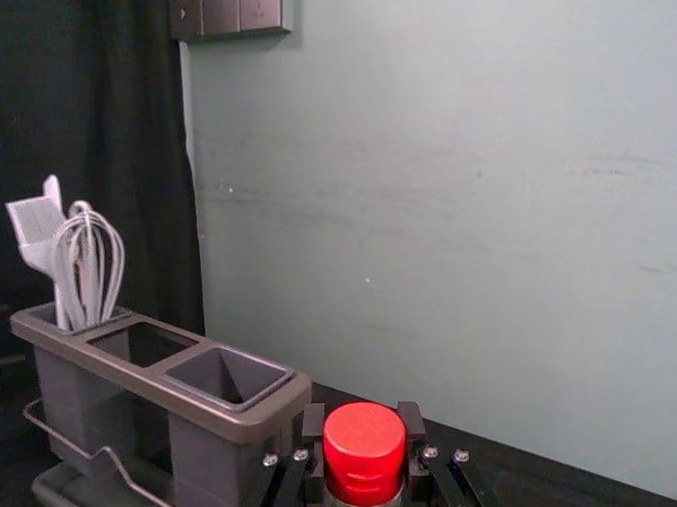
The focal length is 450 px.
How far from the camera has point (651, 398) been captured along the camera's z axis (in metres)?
0.67

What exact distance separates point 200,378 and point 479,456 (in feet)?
1.01

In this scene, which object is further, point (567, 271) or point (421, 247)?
point (421, 247)

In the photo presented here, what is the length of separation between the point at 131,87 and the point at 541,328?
87.4 centimetres

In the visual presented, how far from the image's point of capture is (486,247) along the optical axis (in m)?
0.73

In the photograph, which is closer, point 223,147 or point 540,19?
point 540,19

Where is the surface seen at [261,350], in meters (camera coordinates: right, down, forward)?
(-0.175, 0.222, 1.012)

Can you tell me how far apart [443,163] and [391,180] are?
0.311ft

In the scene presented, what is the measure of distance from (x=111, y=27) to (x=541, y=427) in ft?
3.48

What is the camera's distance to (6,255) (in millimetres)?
789

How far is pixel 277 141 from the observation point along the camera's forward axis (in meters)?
0.87

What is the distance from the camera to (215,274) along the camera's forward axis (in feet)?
3.37

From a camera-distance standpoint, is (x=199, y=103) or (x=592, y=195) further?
(x=199, y=103)

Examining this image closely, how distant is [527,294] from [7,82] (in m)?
0.93

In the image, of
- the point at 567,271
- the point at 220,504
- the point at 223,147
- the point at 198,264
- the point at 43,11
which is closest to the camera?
the point at 220,504

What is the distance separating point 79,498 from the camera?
0.35 meters

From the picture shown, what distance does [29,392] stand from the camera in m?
0.51

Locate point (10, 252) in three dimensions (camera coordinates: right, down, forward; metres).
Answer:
(-0.598, -0.002, 0.793)

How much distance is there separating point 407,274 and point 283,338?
1.086 ft

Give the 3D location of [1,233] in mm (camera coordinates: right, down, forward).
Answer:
(-601, -36, 776)

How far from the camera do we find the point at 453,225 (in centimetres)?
74.9

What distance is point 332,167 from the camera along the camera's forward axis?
82.7 cm

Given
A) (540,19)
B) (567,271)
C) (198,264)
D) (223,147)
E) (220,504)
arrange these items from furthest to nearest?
(198,264) > (223,147) > (567,271) > (540,19) > (220,504)
